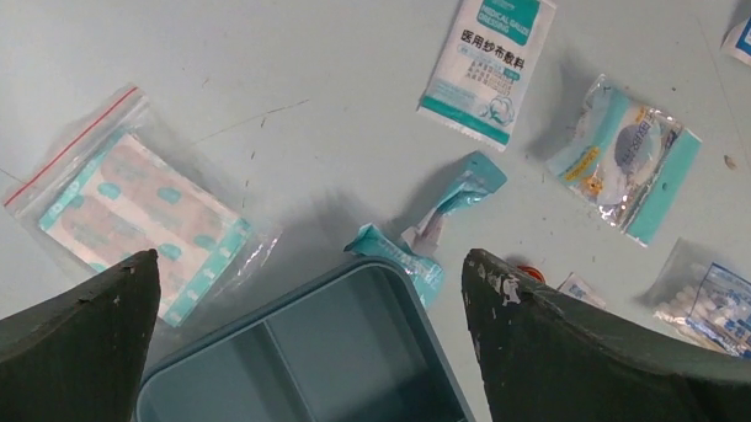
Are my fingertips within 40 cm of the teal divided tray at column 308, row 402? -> Yes
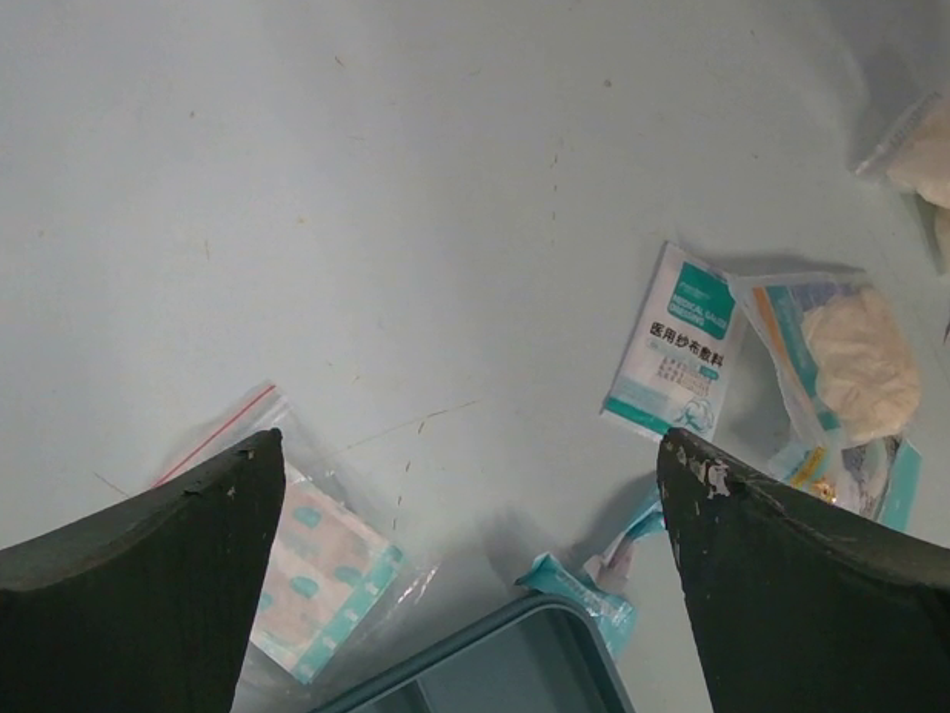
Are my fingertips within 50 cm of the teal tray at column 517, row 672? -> Yes
